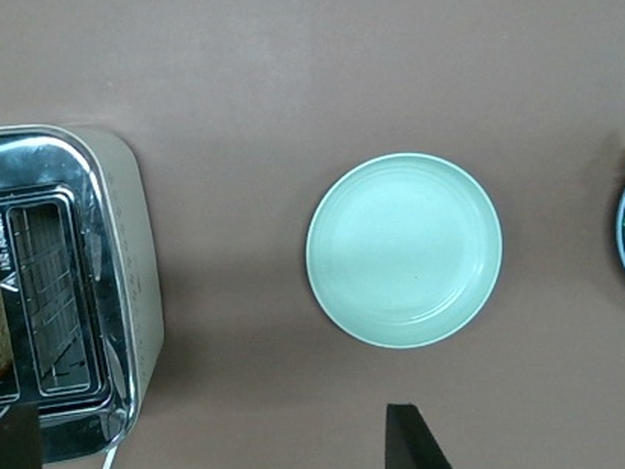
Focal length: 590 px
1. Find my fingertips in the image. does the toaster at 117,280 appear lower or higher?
higher
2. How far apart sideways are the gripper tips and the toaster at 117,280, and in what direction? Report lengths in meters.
left by 0.086 metres
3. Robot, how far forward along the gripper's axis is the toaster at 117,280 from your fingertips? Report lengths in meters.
0.255 metres
